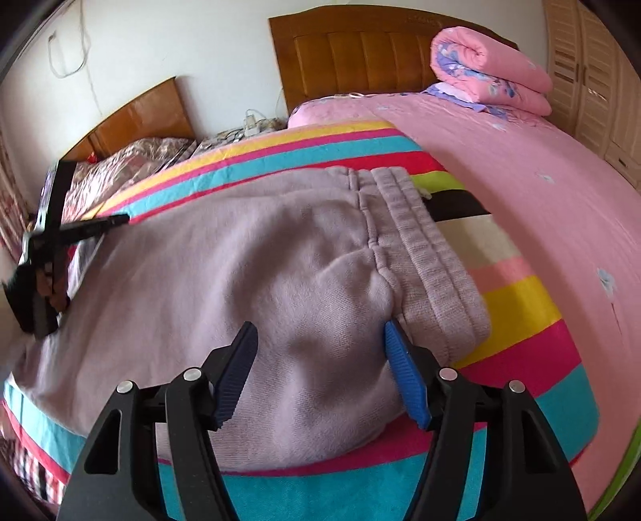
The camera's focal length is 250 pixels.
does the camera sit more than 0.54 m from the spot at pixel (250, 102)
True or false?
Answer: true
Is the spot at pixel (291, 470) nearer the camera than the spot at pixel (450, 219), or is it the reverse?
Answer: spot at pixel (291, 470)
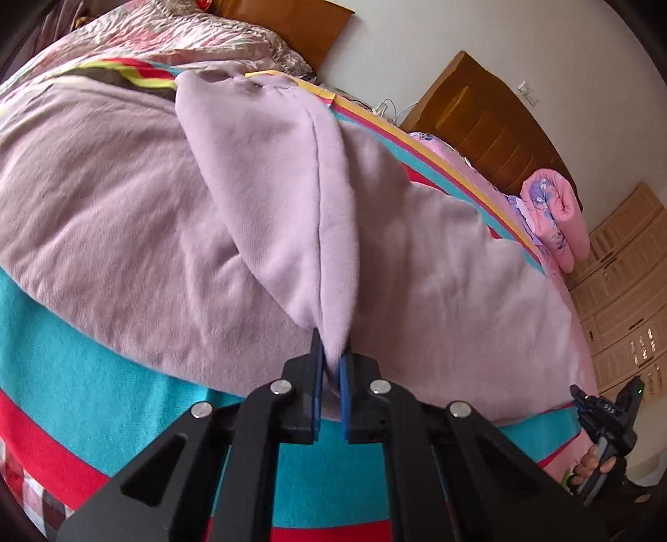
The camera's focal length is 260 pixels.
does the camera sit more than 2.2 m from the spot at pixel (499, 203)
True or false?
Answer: false
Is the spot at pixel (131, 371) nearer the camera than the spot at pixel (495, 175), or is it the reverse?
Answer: spot at pixel (131, 371)
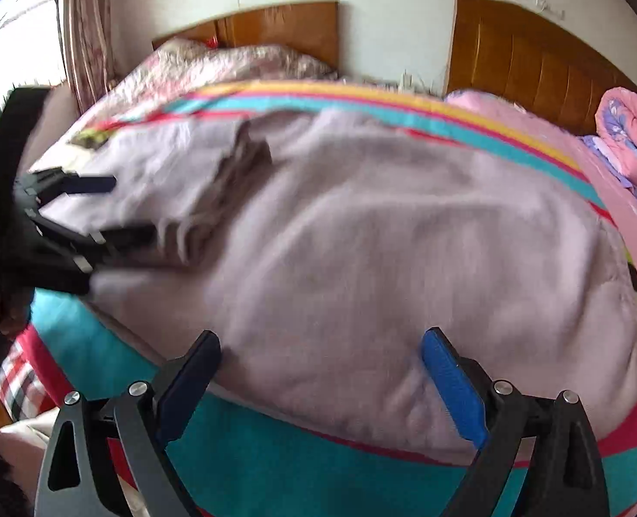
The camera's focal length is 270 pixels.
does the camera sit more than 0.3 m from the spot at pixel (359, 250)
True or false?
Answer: false
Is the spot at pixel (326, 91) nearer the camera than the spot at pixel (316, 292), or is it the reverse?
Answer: spot at pixel (316, 292)
